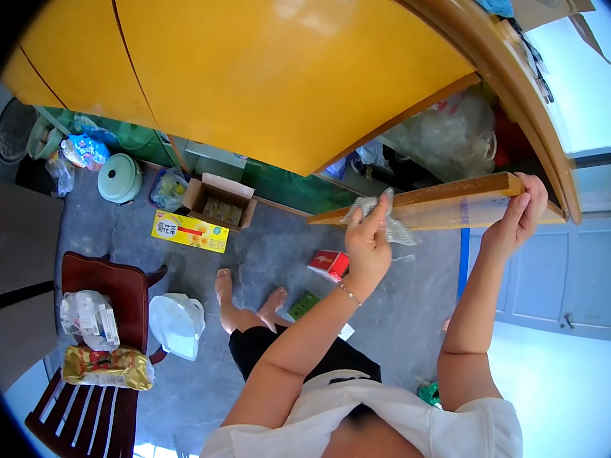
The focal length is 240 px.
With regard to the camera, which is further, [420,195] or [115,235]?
[115,235]

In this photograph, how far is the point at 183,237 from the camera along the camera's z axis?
90.1 centimetres

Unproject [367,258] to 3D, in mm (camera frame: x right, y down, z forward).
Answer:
(80, 38, 296)

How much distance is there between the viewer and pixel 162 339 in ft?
2.587

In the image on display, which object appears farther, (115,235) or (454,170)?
(115,235)

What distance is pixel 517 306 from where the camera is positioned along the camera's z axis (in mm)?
1110

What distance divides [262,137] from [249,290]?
0.759 metres

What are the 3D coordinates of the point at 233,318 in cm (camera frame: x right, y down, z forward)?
(-24.5, 29.4, 72.3)

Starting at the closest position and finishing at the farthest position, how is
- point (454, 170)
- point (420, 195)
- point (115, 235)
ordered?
point (420, 195) < point (454, 170) < point (115, 235)

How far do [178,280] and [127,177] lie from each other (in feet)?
1.892

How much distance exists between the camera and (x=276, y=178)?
1.101 metres

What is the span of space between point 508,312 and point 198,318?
199.9 centimetres

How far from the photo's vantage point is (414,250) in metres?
1.554

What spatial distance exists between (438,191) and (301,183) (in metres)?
0.943

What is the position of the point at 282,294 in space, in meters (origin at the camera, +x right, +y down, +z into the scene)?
(-0.127, 0.343, 1.211)

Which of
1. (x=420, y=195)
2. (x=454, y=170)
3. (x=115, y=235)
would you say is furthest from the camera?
(x=115, y=235)

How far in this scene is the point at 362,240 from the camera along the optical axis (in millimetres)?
295

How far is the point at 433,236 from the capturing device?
1529mm

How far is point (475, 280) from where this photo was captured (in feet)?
0.794

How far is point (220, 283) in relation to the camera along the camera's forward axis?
3.658ft

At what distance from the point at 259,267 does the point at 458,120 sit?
1.138m

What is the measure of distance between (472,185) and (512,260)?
1.592m

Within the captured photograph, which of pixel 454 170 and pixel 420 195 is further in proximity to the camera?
pixel 454 170
